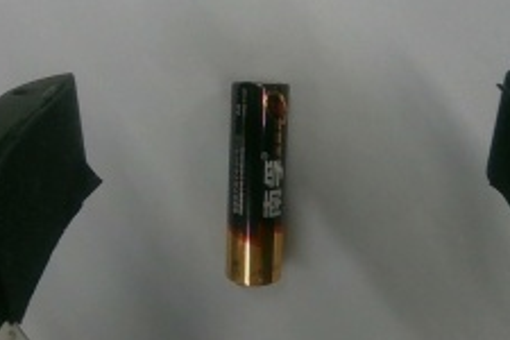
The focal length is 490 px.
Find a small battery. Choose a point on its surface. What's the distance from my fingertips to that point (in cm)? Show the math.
Where the fingertips would meet: at (289, 137), depth ~ 11.2 cm
Small battery: at (259, 100), depth ~ 11.5 cm
Ahead = object depth - fingertip depth = 11.5 - 11.2 = 0.3 cm
Right of the fingertips ~ -0.7 cm
Down from the fingertips ~ -0.8 cm
Straight-line distance = sqrt(ahead**2 + right**2 + down**2) = sqrt(0.3**2 + (-0.7)**2 + (-0.8)**2) = 1.1 cm
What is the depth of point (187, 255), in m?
0.136
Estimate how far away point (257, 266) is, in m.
0.119
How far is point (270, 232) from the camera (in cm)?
11.9
